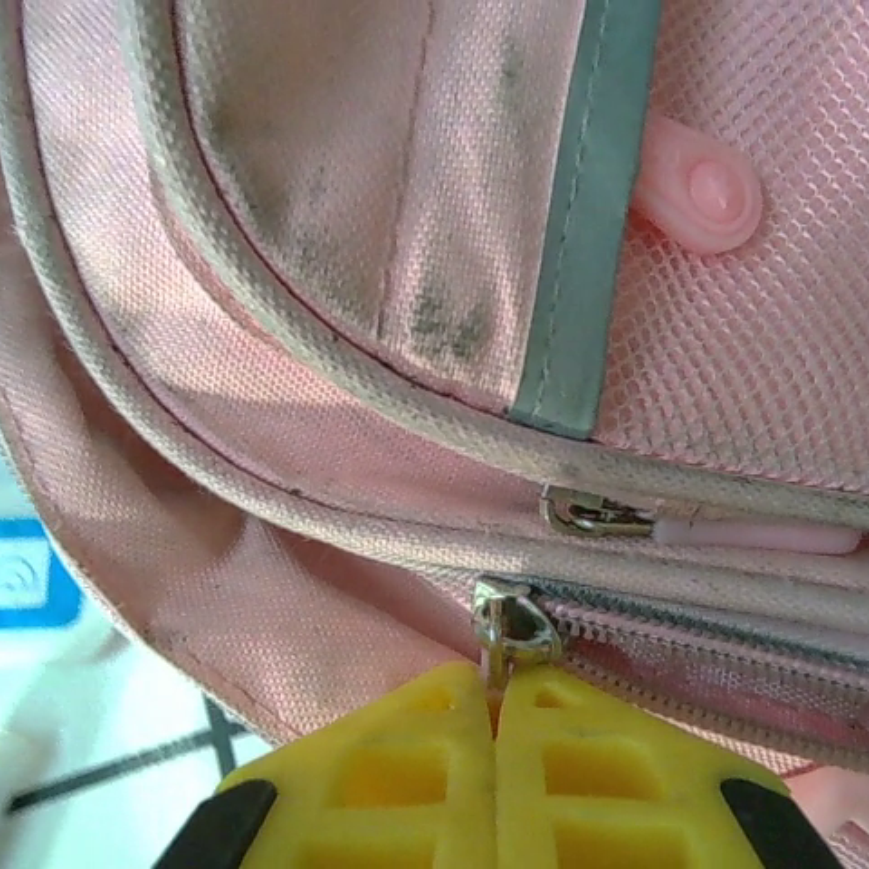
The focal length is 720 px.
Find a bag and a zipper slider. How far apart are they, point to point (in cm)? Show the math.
Bag: pixel (297, 285), depth ≈ 8.0 cm
Zipper slider: pixel (515, 629), depth ≈ 8.8 cm
Gap across the image ≈ 4.8 cm
Depth gap = 8.8 - 8.0 = 0.8 cm
Straight-line distance = √(gap across the image² + depth gap²) = √(4.8² + 0.8²) = 4.9 cm
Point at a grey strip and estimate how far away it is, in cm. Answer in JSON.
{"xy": [562, 379], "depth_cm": 7.9}
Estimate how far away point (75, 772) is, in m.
0.16
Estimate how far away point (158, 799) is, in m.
0.16
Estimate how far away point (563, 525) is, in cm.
8.5
